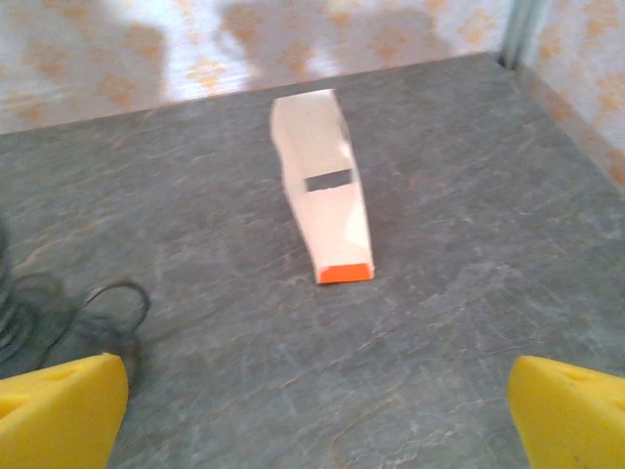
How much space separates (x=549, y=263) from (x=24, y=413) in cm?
39.9

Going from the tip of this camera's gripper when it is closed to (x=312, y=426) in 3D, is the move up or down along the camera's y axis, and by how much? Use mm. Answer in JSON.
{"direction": "down", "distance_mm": 113}

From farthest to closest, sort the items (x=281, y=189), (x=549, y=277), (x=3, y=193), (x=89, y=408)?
(x=3, y=193), (x=281, y=189), (x=549, y=277), (x=89, y=408)

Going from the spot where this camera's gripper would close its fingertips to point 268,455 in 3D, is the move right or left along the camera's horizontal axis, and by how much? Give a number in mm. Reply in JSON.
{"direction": "left", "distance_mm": 36}

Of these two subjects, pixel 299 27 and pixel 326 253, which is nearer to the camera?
pixel 326 253

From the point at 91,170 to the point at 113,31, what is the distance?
196 millimetres

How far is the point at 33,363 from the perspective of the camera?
23.6 cm

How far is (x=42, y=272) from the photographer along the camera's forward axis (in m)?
0.41

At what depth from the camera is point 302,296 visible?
0.36 m

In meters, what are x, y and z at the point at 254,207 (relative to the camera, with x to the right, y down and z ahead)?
(-0.072, -0.027, 0.444)

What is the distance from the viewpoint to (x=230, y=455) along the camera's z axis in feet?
0.93

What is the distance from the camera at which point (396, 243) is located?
0.39 meters

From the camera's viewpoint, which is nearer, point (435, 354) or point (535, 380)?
point (535, 380)

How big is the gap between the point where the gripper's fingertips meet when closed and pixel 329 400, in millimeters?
229

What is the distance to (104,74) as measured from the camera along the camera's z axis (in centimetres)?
56.7

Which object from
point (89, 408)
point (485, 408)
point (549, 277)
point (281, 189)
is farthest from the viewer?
point (281, 189)

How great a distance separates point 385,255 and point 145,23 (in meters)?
0.46

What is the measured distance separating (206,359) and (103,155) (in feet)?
1.20

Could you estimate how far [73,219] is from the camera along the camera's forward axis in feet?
1.51

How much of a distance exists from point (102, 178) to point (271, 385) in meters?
0.37

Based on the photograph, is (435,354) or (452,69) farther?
(452,69)

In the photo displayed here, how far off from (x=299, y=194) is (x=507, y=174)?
25.6 centimetres

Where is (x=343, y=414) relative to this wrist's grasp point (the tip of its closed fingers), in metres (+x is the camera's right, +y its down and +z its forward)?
(0.020, 0.106, 0.199)

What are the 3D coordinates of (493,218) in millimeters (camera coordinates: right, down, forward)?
(186, -14, 399)

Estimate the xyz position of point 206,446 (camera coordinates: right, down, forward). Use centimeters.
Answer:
(-8.4, 16.3, 28.8)

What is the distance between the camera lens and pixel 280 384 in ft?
1.02

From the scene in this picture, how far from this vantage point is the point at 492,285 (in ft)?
1.15
